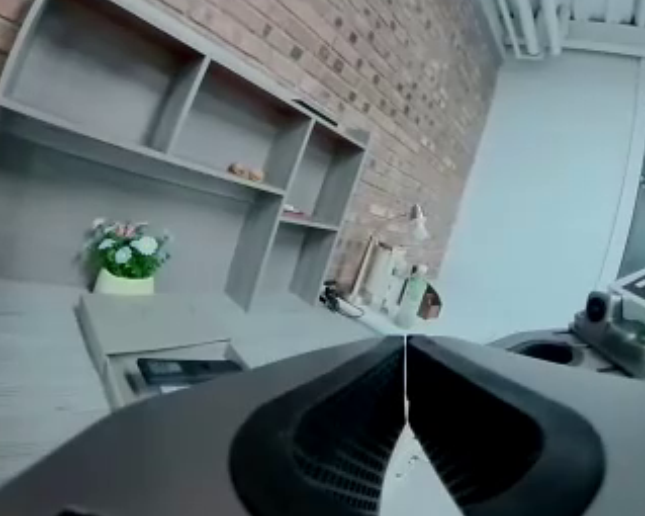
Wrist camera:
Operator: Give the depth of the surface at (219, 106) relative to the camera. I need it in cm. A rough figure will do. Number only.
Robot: 70
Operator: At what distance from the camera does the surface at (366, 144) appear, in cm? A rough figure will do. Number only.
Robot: 92
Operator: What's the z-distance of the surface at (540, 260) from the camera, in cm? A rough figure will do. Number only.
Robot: 165
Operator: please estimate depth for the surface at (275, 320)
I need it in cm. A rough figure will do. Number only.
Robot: 87
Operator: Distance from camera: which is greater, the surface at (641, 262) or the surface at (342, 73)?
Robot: surface at (641, 262)
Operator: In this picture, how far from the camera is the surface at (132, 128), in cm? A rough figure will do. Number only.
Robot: 60
